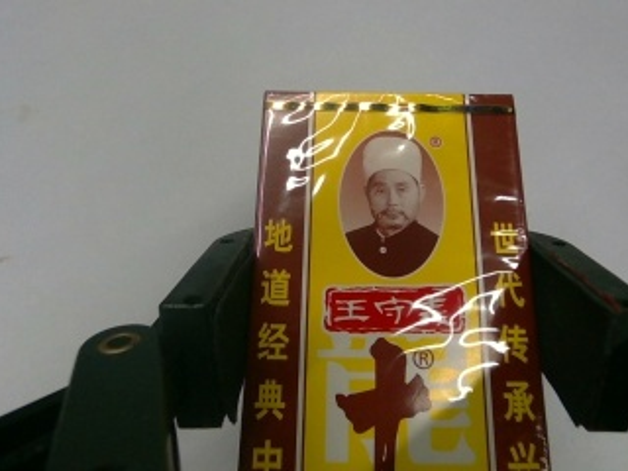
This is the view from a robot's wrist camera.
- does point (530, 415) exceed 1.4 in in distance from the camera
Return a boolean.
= true
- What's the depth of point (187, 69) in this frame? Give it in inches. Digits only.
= 8.0
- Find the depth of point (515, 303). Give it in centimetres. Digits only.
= 8.1
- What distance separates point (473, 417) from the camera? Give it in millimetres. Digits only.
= 75
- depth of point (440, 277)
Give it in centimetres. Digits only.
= 8.3
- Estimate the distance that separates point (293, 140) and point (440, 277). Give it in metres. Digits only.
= 0.043
